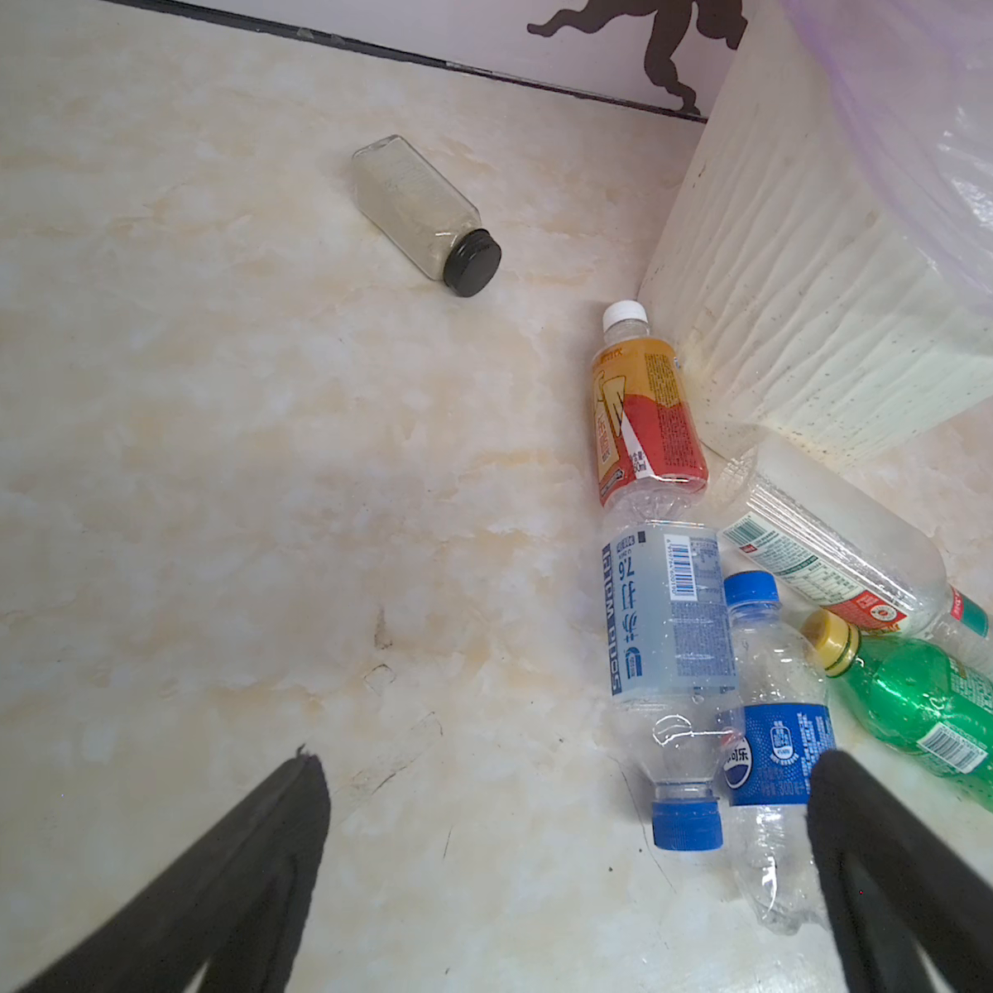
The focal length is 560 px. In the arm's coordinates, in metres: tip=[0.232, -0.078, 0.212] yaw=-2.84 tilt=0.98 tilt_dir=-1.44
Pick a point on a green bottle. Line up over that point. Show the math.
Green bottle: at (926, 705)
Where the gripper would land: (461, 792)
Error right in the picture ≈ 0.235 m
Error up in the picture ≈ 0.038 m
Picture right, in the arm's axes = (cos(yaw), sin(yaw)) = (cos(-2.84), sin(-2.84)) = (-0.955, -0.297)
Picture up, in the arm's axes = (-sin(yaw), cos(yaw)) = (0.297, -0.955)
Move = error right × picture right + error up × picture up = 0.235 × (-0.955, -0.297) + 0.038 × (0.297, -0.955) = (-0.213, -0.106) m
Goal = tip + move = (0.232, -0.078) + (-0.213, -0.106) = (0.019, -0.184) m
Length of the move = √((-0.213)² + (-0.106)²) = 0.238 m
Lined up before the move (within 0.02 m)? 0.238 ≥ 0.02, so no
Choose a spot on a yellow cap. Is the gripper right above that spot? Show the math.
Yellow cap: at (832, 635)
Where the gripper would land: (461, 792)
Error right in the picture ≈ 0.192 m
Error up in the picture ≈ 0.071 m
Picture right, in the arm's axes = (cos(yaw), sin(yaw)) = (cos(-2.84), sin(-2.84)) = (-0.955, -0.297)
Picture up, in the arm's axes = (-sin(yaw), cos(yaw)) = (0.297, -0.955)
Move = error right × picture right + error up × picture up = 0.192 × (-0.955, -0.297) + 0.071 × (0.297, -0.955) = (-0.162, -0.125) m
Goal = tip + move = (0.232, -0.078) + (-0.162, -0.125) = (0.070, -0.203) m
Length of the move = √((-0.162)² + (-0.125)²) = 0.205 m
Lined up (within 0.02 m)? 0.205 ≥ 0.02, so no
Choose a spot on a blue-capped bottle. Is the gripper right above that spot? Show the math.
Blue-capped bottle: at (777, 750)
Where the gripper would land: (461, 792)
Error right in the picture ≈ 0.142 m
Error up in the picture ≈ 0.016 m
Picture right, in the arm's axes = (cos(yaw), sin(yaw)) = (cos(-2.84), sin(-2.84)) = (-0.955, -0.297)
Picture up, in the arm's axes = (-sin(yaw), cos(yaw)) = (0.297, -0.955)
Move = error right × picture right + error up × picture up = 0.142 × (-0.955, -0.297) + 0.016 × (0.297, -0.955) = (-0.131, -0.057) m
Goal = tip + move = (0.232, -0.078) + (-0.131, -0.057) = (0.101, -0.135) m
Length of the move = √((-0.131)² + (-0.057)²) = 0.143 m
Lined up (within 0.02 m)? 0.143 ≥ 0.02, so no
